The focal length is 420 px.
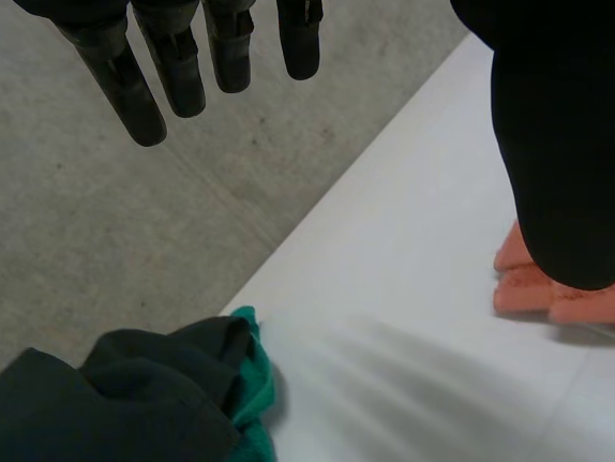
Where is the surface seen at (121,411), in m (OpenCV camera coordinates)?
(-0.105, 0.102, 0.236)

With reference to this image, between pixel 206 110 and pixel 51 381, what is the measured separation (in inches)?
19.43

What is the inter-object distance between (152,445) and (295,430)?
0.134 metres

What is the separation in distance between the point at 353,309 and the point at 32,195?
468 mm

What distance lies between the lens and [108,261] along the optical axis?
24.28 inches

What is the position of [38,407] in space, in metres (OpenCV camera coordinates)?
(-0.160, 0.105, 0.248)

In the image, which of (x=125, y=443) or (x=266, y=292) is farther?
(x=266, y=292)

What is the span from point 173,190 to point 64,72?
0.700ft

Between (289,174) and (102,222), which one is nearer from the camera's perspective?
(102,222)

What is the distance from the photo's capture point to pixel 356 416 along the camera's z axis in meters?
0.300

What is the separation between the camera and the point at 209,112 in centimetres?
67.1

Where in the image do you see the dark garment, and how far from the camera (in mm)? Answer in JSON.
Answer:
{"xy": [110, 408], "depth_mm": 236}

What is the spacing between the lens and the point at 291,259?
24.65 inches

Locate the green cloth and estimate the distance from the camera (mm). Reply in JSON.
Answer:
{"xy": [251, 408], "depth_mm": 327}

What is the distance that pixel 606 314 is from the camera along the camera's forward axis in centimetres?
20.3

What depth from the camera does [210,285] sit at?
680 millimetres

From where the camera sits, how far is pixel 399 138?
0.694 meters

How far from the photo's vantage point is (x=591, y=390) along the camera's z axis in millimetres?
203

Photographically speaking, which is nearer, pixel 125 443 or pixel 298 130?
pixel 125 443
